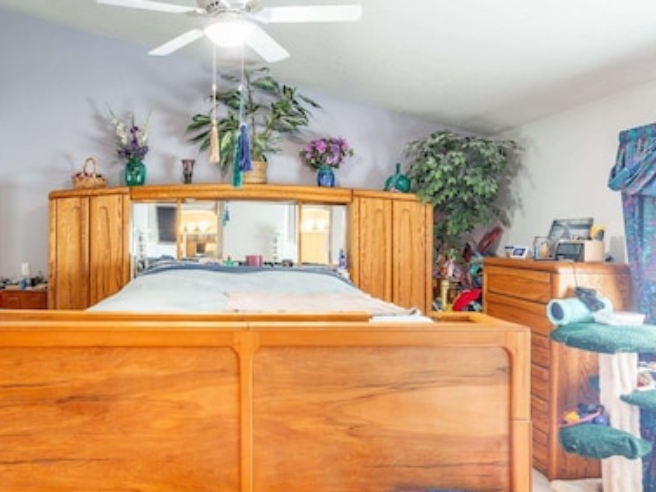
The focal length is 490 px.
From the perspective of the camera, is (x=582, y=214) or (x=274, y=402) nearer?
(x=274, y=402)

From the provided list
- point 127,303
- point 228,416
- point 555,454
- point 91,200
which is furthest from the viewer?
point 91,200

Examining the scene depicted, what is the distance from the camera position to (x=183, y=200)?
4083 mm

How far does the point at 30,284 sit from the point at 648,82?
473cm

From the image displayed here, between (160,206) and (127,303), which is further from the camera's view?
(160,206)

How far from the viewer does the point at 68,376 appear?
1335 mm

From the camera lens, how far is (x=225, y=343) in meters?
1.42

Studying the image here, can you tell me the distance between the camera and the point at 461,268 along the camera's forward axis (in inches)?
181

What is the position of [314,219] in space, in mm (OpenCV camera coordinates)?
(-147, -231, 4289)

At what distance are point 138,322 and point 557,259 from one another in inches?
105

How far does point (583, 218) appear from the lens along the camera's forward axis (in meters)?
3.53

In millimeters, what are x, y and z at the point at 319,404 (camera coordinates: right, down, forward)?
(-36, 464, 1478)

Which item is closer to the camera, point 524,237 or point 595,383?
point 595,383

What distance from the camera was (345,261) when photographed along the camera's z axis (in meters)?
4.26

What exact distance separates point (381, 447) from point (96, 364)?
87 centimetres

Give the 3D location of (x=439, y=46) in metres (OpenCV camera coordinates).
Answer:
(0.65, -1.21, 3.07)

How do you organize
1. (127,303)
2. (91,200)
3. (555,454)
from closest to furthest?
1. (127,303)
2. (555,454)
3. (91,200)

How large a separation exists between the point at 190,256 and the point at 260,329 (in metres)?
2.85

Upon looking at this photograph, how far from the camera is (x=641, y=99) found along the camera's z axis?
10.2 ft

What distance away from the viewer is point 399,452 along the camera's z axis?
60.2 inches

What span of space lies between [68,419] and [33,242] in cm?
354

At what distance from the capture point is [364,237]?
425 cm

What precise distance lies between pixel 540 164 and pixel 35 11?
438 cm
